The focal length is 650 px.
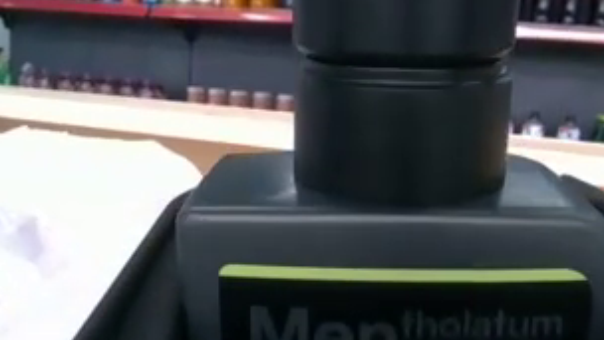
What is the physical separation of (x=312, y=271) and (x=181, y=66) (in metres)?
2.141

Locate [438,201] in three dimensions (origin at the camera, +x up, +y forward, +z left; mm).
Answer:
(-4, 84, -18)

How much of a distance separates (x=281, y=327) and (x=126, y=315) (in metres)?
0.023

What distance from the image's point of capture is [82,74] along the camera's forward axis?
2.264 metres

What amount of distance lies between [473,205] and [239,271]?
0.104 feet

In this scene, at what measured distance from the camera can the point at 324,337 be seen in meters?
0.083

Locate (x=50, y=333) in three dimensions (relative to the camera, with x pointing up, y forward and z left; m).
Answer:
(-0.073, 0.291, 0.112)

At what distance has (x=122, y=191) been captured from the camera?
0.397 meters

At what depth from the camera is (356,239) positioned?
0.267 feet

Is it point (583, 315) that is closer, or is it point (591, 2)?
point (583, 315)

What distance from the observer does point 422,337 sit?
0.270ft

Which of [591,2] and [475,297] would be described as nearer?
[475,297]

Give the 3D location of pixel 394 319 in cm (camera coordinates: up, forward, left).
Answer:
(-1.9, 8.2, -1.2)

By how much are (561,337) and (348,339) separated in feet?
0.092

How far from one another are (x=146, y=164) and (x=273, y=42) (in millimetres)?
1681

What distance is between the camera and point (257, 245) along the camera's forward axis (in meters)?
0.083

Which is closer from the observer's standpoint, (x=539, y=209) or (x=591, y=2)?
(x=539, y=209)

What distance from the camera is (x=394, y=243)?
81mm

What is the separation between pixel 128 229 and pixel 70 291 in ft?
0.308

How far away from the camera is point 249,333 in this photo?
8.5 cm

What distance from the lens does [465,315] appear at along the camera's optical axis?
0.081 m
